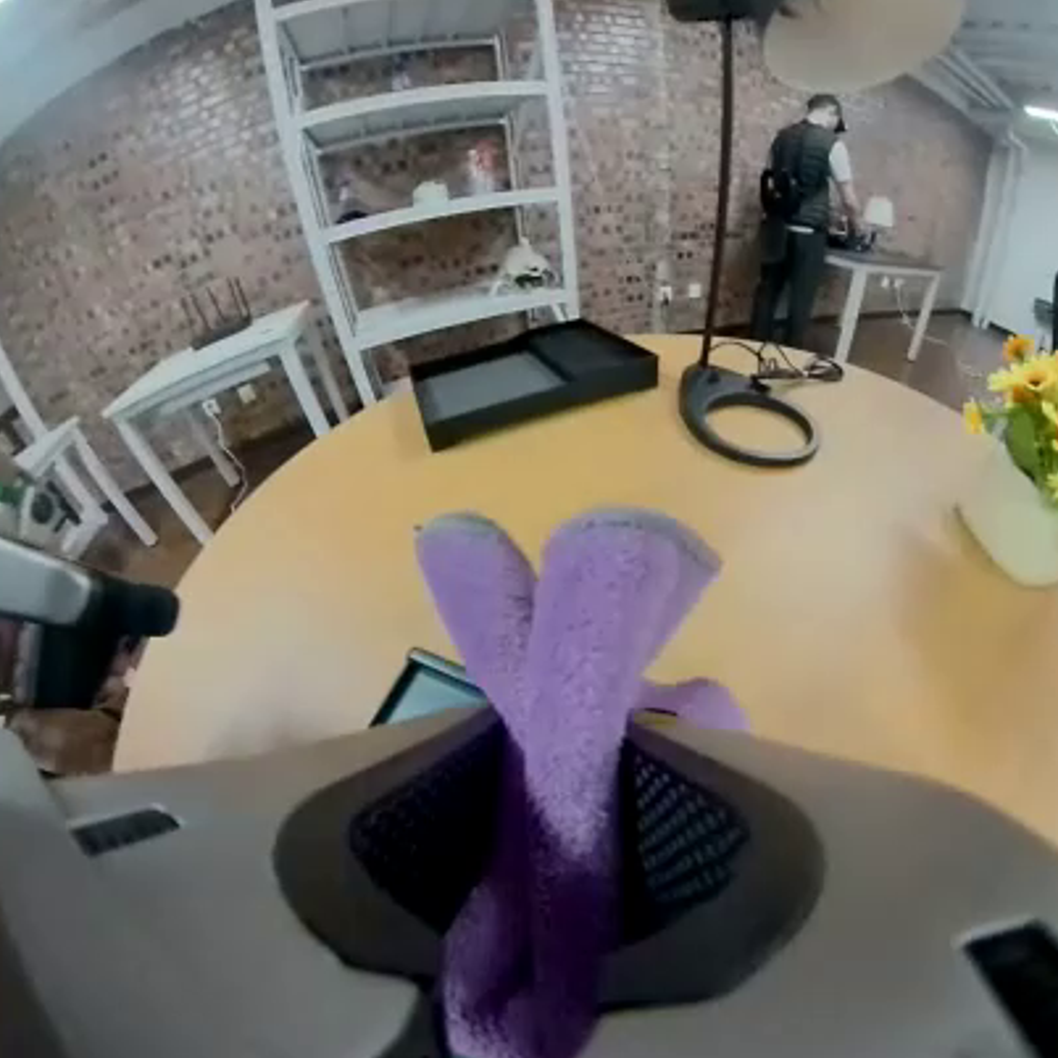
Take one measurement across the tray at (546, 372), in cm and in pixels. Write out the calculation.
True span ≈ 31.9 cm
Edge pixels: (418, 409), (638, 345)
Apparent span = √((638 − 418)² + (409 − 345)²) = 229 px
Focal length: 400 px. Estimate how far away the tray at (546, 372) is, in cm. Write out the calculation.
Distance = focal length × true span ÷ apparent span = 400 × 31.9 ÷ 229 = 55.7 cm
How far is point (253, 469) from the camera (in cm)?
199.3
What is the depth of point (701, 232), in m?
2.254
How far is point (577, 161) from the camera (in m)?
1.826
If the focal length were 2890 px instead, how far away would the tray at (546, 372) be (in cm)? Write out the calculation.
Distance = focal length × true span ÷ apparent span = 2890 × 31.9 ÷ 229 = 402.6 cm
